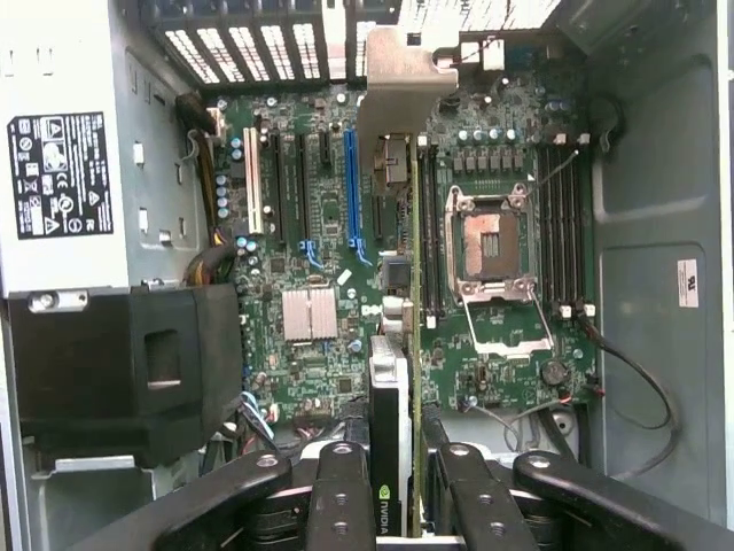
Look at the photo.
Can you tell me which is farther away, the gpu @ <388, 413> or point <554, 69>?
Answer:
Point <554, 69>.
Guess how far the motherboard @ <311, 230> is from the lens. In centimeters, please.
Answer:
38.1 centimeters.
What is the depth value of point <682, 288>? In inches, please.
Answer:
11.3 inches.
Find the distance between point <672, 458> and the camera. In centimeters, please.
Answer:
30.5 centimeters.
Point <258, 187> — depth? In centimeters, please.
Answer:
36.9 centimeters.
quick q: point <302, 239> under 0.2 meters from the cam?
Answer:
No.
